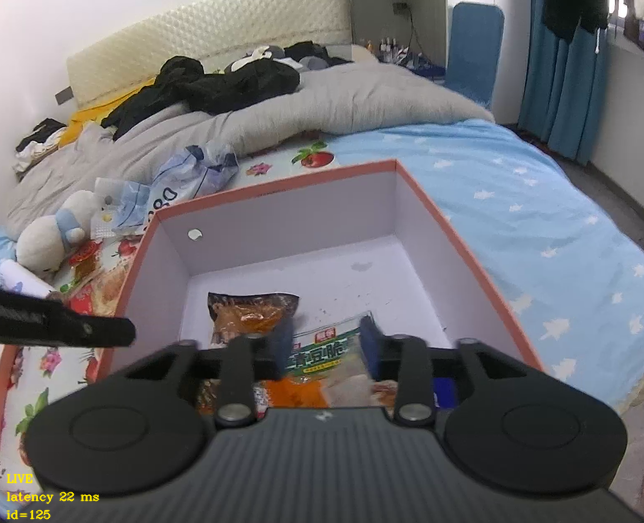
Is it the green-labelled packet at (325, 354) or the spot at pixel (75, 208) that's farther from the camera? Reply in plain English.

Seen from the camera, of the green-labelled packet at (325, 354) and the spot at pixel (75, 208) the further one is the spot at pixel (75, 208).

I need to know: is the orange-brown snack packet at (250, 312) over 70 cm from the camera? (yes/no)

No

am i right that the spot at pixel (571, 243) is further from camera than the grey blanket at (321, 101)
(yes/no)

No

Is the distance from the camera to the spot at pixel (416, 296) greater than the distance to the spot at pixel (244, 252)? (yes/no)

No

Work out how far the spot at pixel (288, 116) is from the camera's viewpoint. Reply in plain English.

The range from the camera to the spot at pixel (288, 116) is 62.2 cm.

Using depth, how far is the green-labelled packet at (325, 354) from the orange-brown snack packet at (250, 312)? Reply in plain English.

In the real scene, the green-labelled packet at (325, 354) and the orange-brown snack packet at (250, 312) are separated by 8.8 cm, point to point.

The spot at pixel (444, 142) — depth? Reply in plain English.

The spot at pixel (444, 142) lies at roughly 60.3 cm from the camera.

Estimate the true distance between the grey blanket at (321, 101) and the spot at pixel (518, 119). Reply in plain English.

A straight line from the grey blanket at (321, 101) to the spot at pixel (518, 119) would be 196.2 cm long.

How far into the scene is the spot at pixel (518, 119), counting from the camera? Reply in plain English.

By my estimate, the spot at pixel (518, 119) is 176.7 cm from the camera.

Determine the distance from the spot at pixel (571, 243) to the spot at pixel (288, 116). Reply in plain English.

The direct distance between the spot at pixel (571, 243) and the spot at pixel (288, 116) works out to 60.6 cm.

